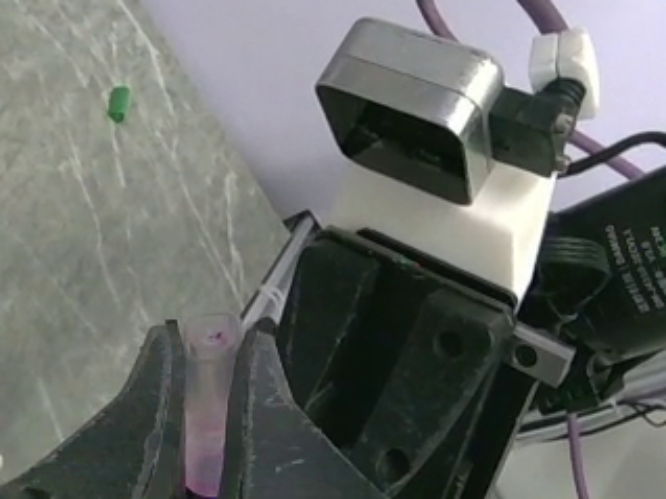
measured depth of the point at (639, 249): 26 centimeters
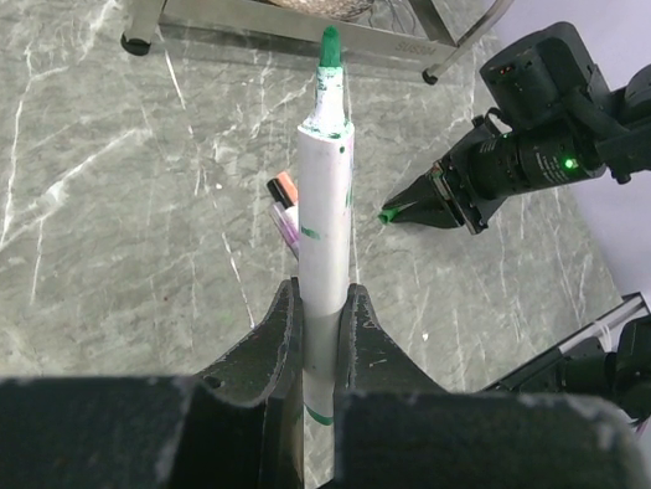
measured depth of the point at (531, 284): 61 centimeters
